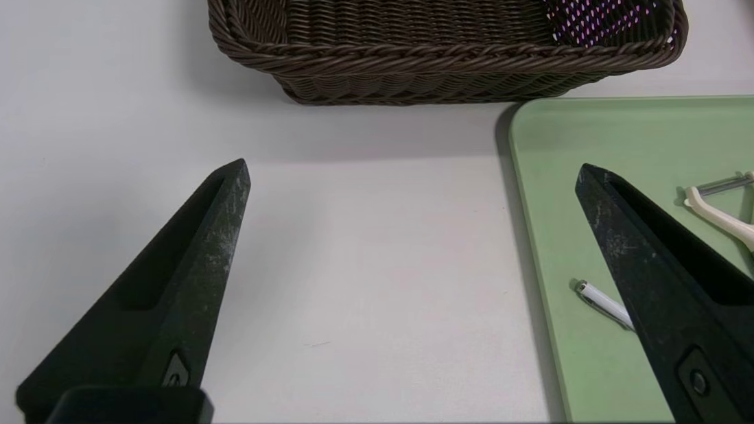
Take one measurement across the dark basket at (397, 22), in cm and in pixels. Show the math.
True span ≈ 29.2 cm
Edge pixels: (210, 21), (687, 21)
Span in pixels = 687 − 210 = 477 px
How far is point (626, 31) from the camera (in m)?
0.310
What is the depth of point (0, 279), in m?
0.280
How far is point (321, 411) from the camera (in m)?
0.266
